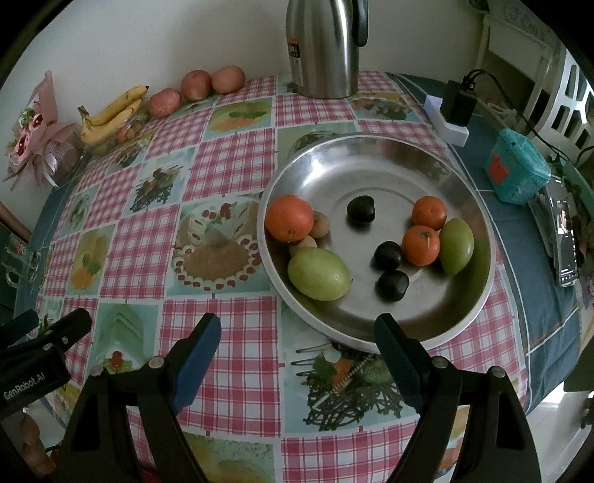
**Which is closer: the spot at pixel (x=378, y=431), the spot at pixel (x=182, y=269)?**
spot at pixel (x=378, y=431)

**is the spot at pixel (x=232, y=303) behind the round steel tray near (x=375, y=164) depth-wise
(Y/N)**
N

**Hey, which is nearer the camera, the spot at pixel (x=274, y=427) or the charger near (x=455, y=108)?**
spot at pixel (x=274, y=427)

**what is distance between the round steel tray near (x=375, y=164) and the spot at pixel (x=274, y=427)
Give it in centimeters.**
28.7

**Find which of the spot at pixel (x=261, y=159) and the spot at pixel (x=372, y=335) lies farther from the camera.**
spot at pixel (x=261, y=159)

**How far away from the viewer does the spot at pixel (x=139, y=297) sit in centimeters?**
21.1

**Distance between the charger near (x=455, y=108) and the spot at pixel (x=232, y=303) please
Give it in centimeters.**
38.7

